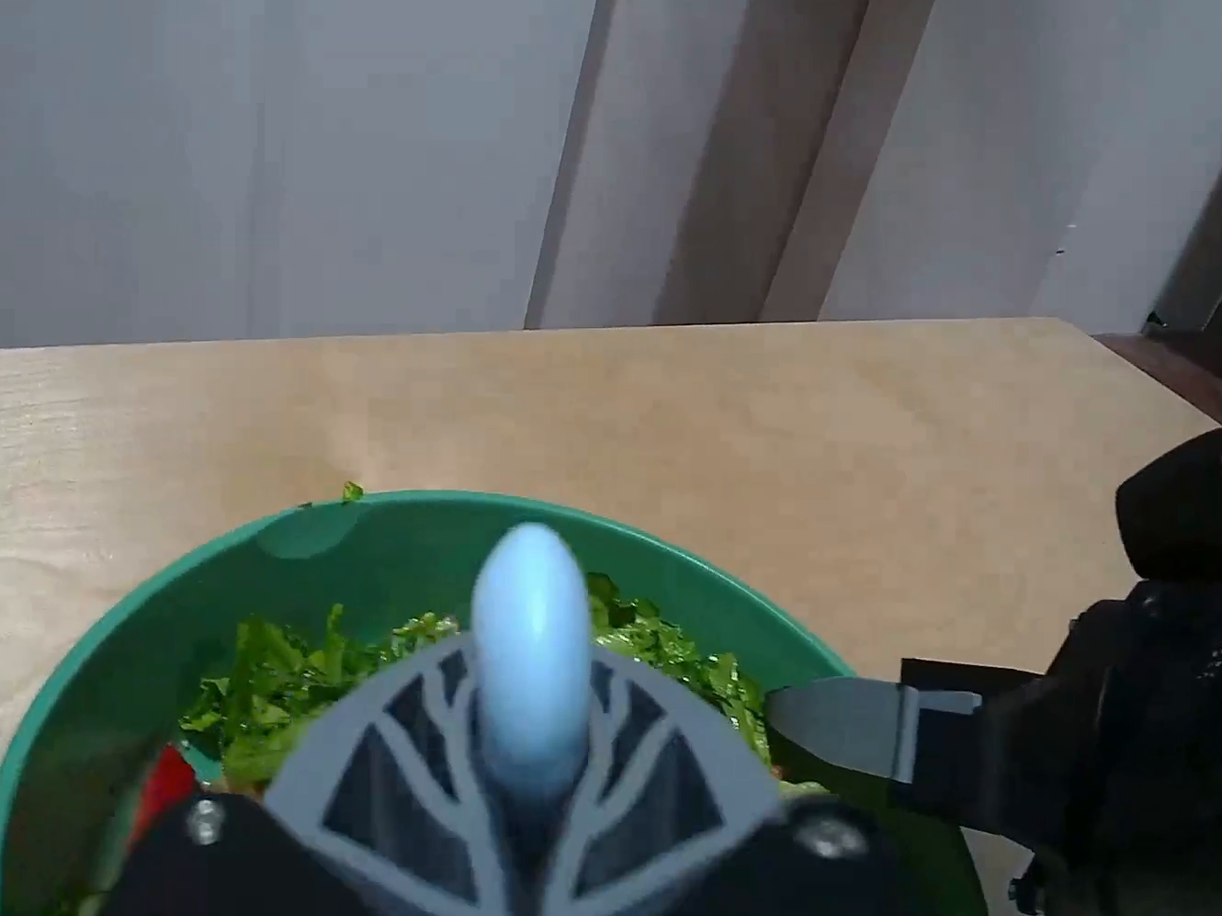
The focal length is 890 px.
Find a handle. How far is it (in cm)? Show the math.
Position in the image: (528, 605)
Edge pixels: (476, 672), (591, 659)
Span in pixels = √((591 − 476)² + (672 − 659)²) = 116 px
Physical span ≈ 1.3 cm
Distance = focal length × physical span / span in pixels = 890 × 1.3 / 116 = 10.0 cm
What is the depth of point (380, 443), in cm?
44.8
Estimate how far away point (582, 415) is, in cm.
50.9
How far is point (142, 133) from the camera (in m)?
1.45
